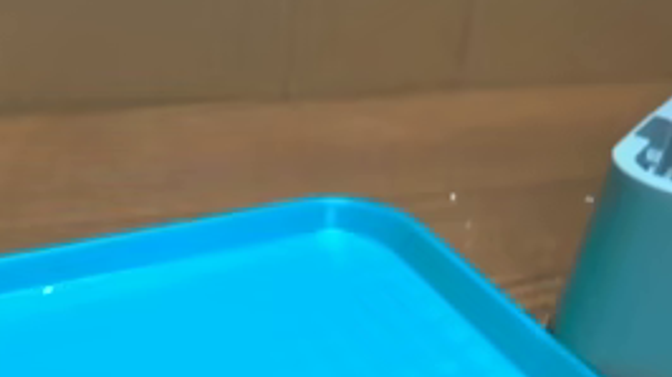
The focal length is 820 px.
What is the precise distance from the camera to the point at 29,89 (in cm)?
57.8

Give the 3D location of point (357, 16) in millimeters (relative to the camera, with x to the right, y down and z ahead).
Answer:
(13, -130, 636)

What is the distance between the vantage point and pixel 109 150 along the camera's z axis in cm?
54.2

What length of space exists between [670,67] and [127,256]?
529 millimetres

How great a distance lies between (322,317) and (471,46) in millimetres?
348

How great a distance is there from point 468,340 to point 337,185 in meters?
0.160

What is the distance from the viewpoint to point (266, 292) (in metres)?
0.415

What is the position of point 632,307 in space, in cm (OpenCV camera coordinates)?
(11.7, 4.8, 35.5)

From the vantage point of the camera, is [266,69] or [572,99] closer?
[266,69]

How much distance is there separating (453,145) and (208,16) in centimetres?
19.8

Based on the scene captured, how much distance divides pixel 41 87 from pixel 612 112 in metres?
0.434

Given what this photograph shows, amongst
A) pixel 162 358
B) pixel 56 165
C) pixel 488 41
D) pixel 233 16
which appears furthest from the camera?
pixel 488 41

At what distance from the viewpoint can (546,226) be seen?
507 millimetres

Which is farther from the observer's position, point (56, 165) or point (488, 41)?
point (488, 41)

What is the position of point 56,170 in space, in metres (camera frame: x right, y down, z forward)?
(-0.180, -0.012, 0.509)

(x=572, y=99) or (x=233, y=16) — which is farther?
(x=572, y=99)

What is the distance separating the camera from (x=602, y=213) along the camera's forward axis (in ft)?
1.187

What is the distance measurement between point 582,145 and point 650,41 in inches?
6.78

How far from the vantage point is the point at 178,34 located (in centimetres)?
59.7

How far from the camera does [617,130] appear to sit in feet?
2.111

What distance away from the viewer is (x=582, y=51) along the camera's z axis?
0.716 meters

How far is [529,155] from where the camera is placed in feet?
1.937

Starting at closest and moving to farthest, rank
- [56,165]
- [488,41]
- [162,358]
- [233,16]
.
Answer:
1. [162,358]
2. [56,165]
3. [233,16]
4. [488,41]
